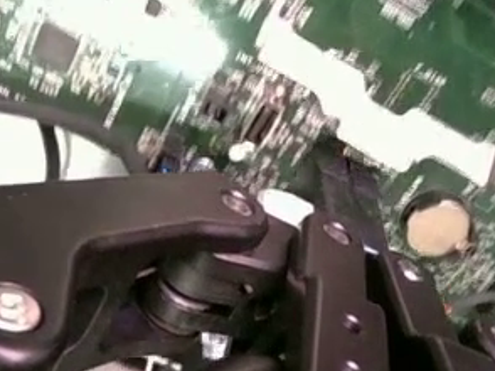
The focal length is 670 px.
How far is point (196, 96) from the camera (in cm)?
19.0
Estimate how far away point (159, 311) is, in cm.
10.9
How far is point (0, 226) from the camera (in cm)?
8.1
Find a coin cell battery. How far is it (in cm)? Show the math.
Position in the image: (435, 230)
Edges: (403, 225), (470, 225)
Span in the image = 470 − 403 = 67 px
Actual span ≈ 2.1 cm
Distance from the camera = focal length × actual span / span in the image = 670 × 2.1 / 67 = 21.0 cm
